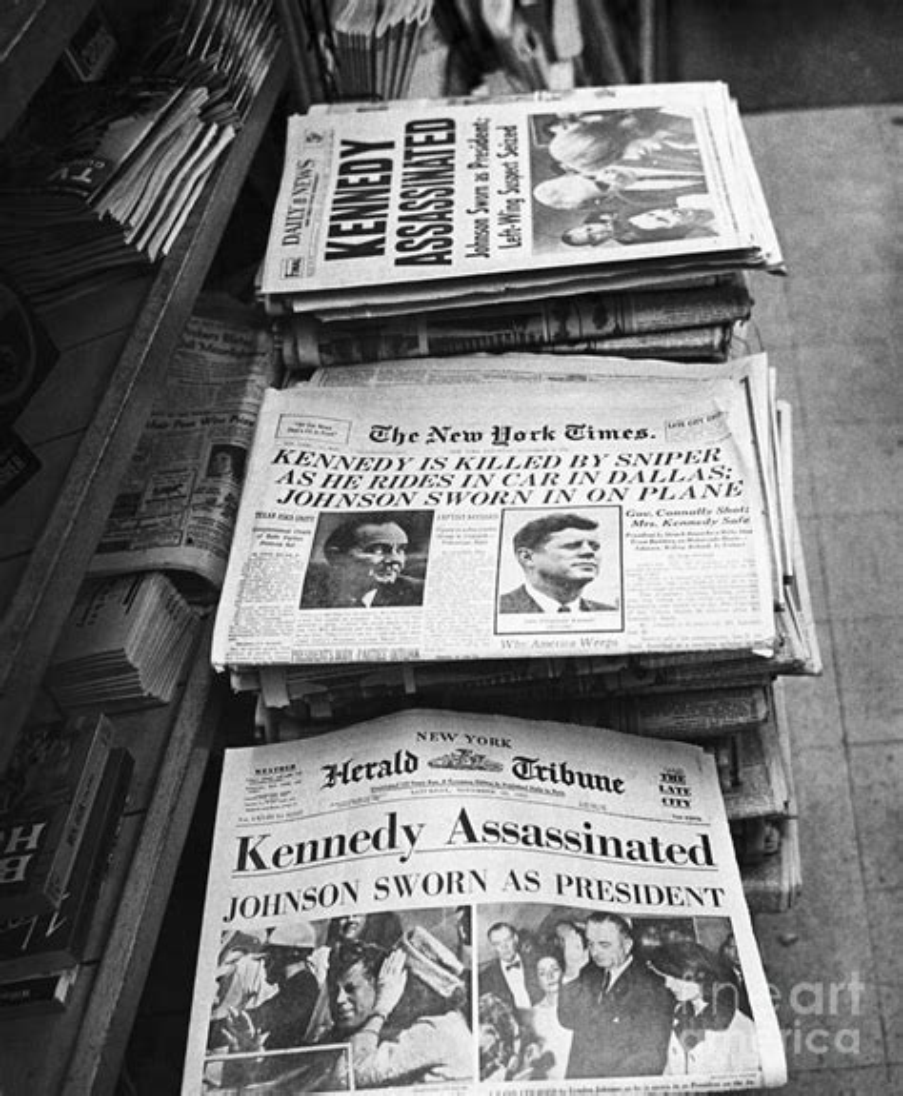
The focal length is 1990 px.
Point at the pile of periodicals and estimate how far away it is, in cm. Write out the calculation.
Location: (522, 549)
Opposite edges: (237, 527), (802, 578)
Span in the image = sqrt((802 - 237)**2 + (578 - 527)**2) = 567 px
Actual span ~ 40.0 cm
Distance = focal length * actual span / span in the image = 1990 * 40.0 / 567 = 140.4 cm
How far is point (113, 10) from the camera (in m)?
1.654
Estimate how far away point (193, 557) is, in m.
1.462
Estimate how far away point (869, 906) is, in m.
1.801
